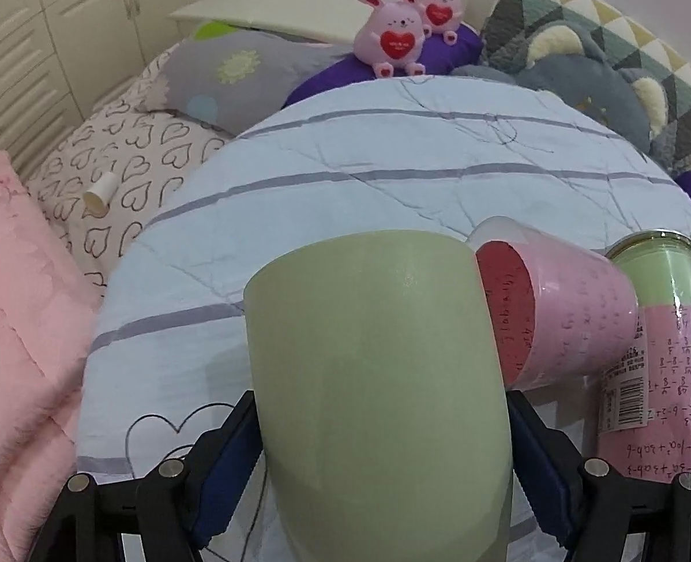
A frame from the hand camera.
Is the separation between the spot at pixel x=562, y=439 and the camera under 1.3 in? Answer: No
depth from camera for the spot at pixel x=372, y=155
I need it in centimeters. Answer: 20.4 cm
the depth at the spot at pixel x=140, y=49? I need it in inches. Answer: 47.1 in
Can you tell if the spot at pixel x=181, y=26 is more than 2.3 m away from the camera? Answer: No
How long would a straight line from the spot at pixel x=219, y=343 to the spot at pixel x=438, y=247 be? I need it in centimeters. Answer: 10.2 cm
